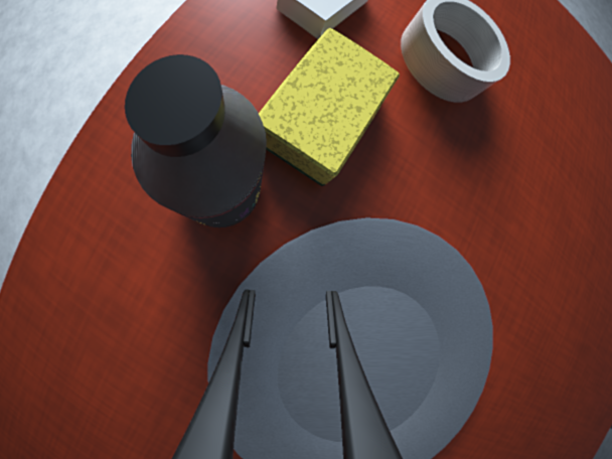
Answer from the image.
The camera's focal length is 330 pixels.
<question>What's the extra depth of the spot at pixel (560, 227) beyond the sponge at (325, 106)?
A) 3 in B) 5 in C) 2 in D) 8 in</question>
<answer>A)</answer>
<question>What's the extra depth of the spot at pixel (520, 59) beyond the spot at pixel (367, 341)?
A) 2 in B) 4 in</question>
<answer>A)</answer>
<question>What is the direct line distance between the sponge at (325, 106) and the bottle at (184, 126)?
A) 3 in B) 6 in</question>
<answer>B)</answer>
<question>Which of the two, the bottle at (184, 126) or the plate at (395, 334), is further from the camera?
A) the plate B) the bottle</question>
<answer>A)</answer>
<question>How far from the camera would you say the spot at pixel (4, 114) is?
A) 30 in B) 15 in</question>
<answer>A)</answer>
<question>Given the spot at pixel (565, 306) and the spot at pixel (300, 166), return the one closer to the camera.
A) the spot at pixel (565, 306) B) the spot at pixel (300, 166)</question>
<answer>B)</answer>
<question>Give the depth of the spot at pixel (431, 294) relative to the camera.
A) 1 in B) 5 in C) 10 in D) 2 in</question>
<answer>C)</answer>
